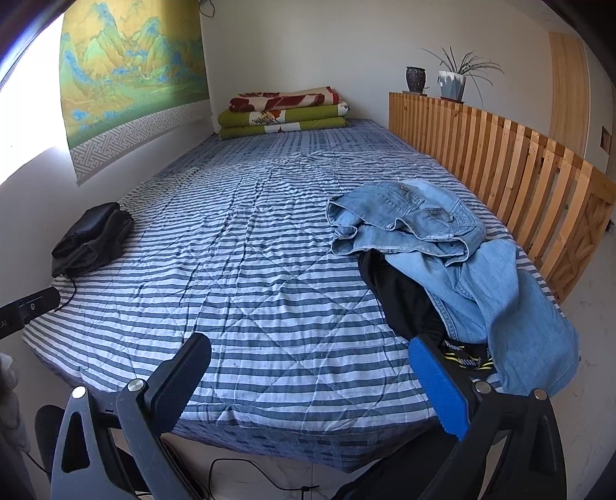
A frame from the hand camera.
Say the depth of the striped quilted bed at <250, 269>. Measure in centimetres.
About 39.7 cm.

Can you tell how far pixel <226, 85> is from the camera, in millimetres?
Looks like 1508 mm.

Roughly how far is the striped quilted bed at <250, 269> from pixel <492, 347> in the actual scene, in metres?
Close to 0.378 m.

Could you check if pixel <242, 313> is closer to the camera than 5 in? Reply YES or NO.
NO.

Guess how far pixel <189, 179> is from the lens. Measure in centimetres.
Pixel <189, 179> sits about 82.1 cm away.

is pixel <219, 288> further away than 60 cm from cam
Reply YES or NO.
NO.

